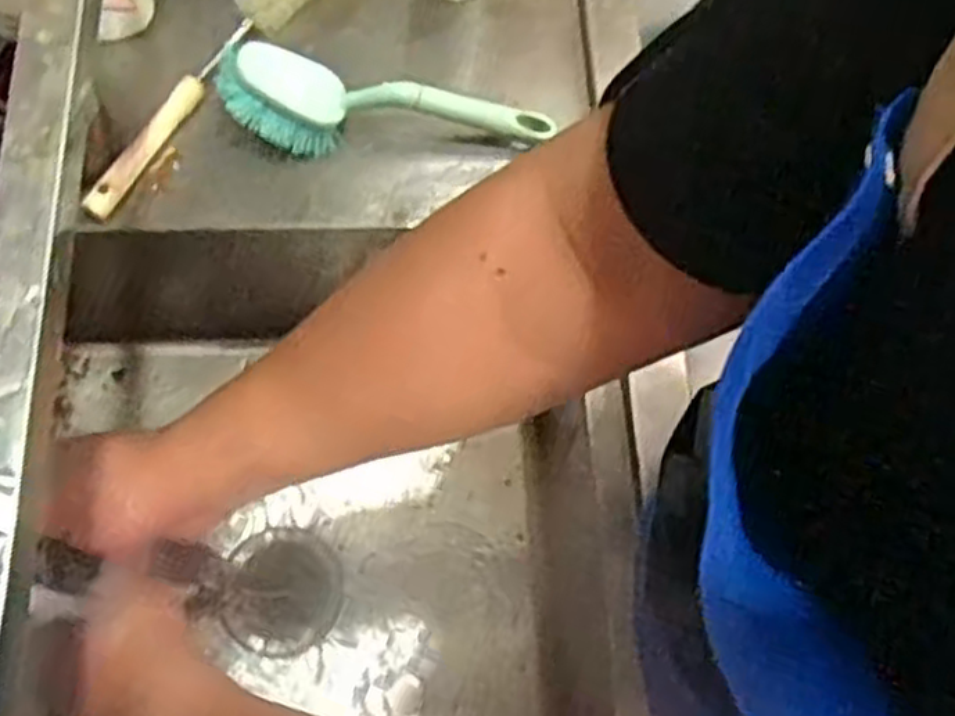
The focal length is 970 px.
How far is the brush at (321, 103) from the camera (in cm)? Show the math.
Edge pixels: (222, 58), (543, 141)
True size across the view ≈ 25.8 cm
Apparent size = √((543 − 222)² + (141 − 58)²) = 332 px
Depth = focal length × true size ÷ apparent size = 970 × 25.8 ÷ 332 = 75.4 cm
